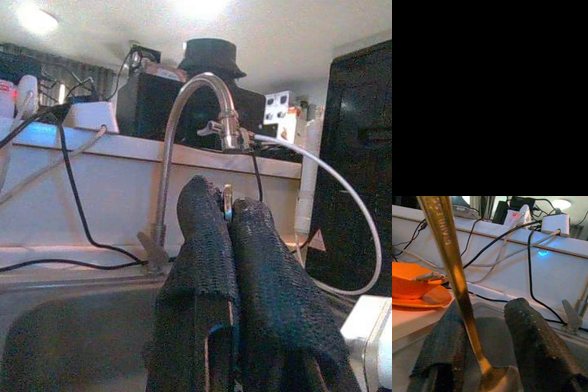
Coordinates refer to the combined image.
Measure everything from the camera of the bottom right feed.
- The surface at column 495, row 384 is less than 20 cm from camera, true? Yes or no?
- Yes
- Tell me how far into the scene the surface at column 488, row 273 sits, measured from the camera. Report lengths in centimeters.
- 52.6 cm
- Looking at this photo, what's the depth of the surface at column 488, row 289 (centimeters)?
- 53.5 cm
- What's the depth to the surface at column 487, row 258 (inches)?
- 20.3 in
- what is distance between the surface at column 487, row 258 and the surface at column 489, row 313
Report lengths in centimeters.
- 18.7 cm
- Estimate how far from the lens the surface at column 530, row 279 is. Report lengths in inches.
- 16.8 in
